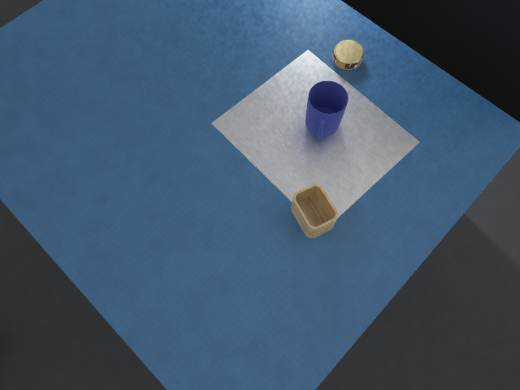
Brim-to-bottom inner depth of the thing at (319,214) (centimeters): 6.2
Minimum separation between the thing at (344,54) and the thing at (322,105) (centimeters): 14.0
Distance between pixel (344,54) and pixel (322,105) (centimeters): 17.1
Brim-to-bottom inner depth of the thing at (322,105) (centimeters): 10.9
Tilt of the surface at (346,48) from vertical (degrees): 90
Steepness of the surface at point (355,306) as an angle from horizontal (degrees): 0
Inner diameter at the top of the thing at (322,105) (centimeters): 9.6
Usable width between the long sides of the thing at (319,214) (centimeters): 6.6
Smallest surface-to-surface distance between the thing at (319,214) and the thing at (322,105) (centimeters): 13.7
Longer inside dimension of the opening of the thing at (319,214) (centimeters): 9.0
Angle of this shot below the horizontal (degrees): 67
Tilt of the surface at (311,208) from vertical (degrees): 90
